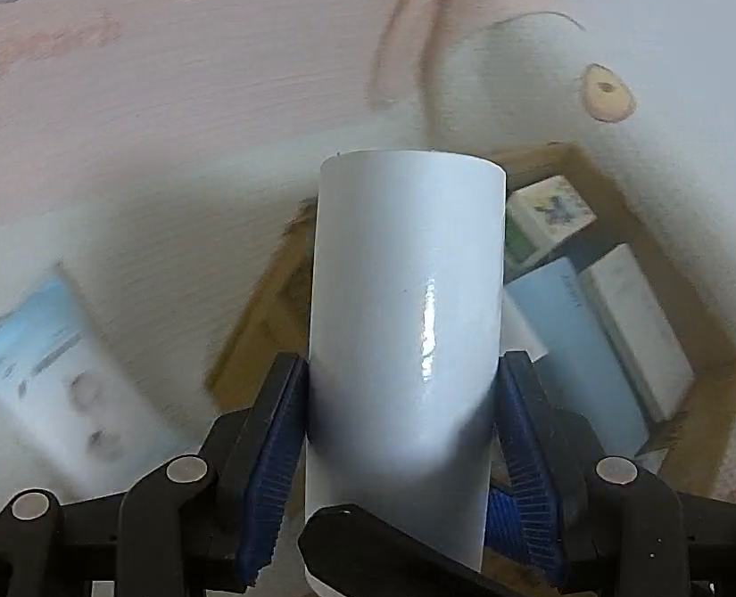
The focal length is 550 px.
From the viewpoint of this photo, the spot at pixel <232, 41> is 43 cm away.
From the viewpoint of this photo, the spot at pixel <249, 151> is 48 cm away.
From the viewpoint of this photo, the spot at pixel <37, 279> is 33 cm away.
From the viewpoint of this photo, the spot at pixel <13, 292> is 32 cm away.
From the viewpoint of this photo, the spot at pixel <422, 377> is 11 cm away.
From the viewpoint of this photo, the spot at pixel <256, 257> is 43 cm away.
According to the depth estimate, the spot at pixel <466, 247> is 11 cm from the camera.
